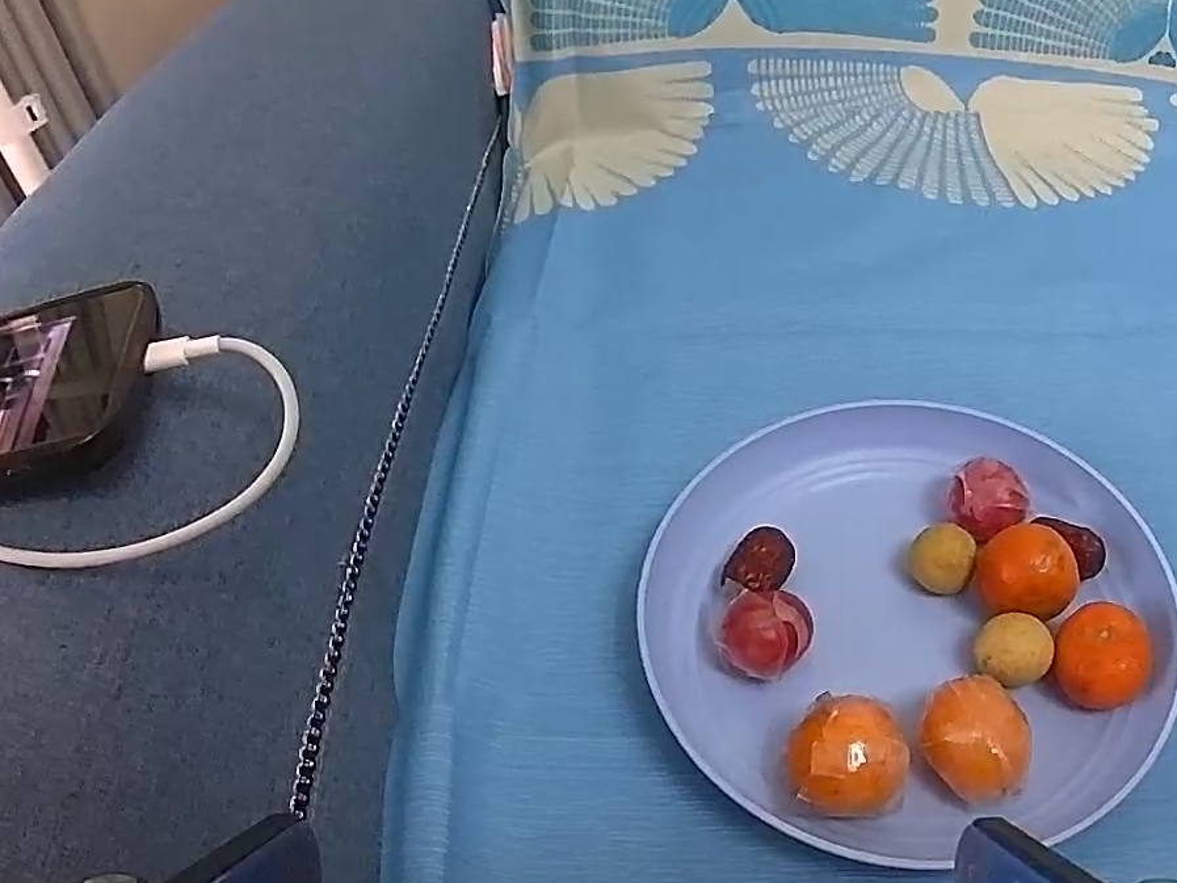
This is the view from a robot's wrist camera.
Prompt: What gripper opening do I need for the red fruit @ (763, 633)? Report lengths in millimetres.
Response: About 33 mm

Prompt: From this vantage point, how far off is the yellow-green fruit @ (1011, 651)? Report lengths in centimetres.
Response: About 32.4 cm

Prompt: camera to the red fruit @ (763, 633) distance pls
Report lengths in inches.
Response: About 13.1 in

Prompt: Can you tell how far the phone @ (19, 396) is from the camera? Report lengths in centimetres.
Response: About 23.7 cm

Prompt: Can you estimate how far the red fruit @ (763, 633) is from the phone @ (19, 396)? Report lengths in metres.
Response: About 0.251 m

